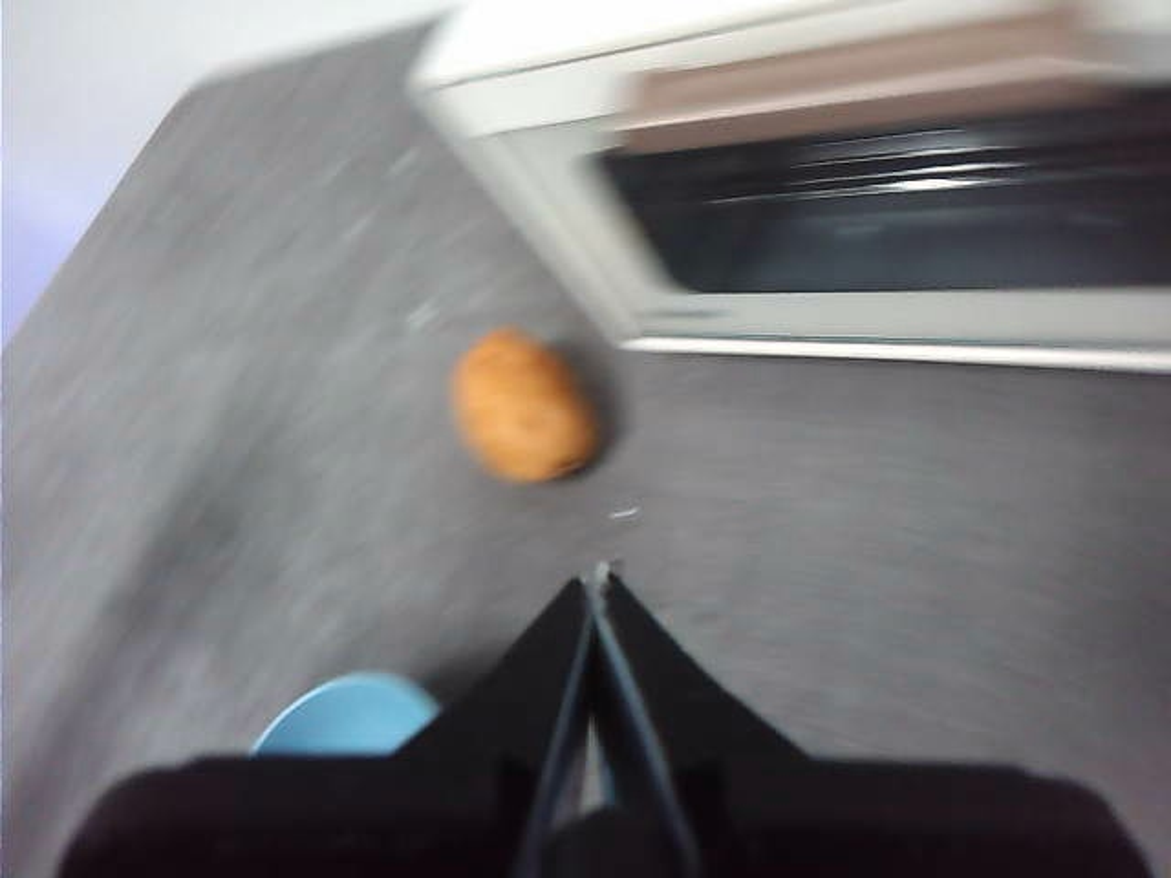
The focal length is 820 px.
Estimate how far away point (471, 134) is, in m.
0.312
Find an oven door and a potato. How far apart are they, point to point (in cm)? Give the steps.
Oven door: at (879, 202), depth ≈ 28.7 cm
Potato: at (526, 408), depth ≈ 40.2 cm
Difference across the image ≈ 14.9 cm
Depth difference = 40.2 - 28.7 = 11.5 cm
Total distance = √(difference across the image² + depth difference²) = √(14.9² + 11.5²) = 18.8 cm
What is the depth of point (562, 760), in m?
0.091
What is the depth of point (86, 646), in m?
0.520
